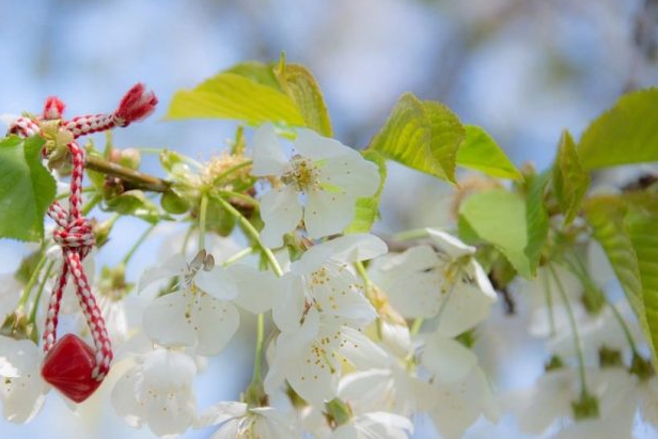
> what length is the white blossom at (438, 284)
Use meters.
0.033 meters
> Width of the red bead at (71, 367) please. Use meters.
0.014 meters
> Work out how far the red and white braided cord at (73, 217) is from the red bead at (71, 367). Use meters.
0.036 meters
> Give me the direct distance from the green leaf at (235, 102) to the white blossom at (438, 284). Use meters.
0.073 meters
> Which one is closer to the lens, the red bead at (71, 367) or the green leaf at (235, 102), in this image?
the red bead
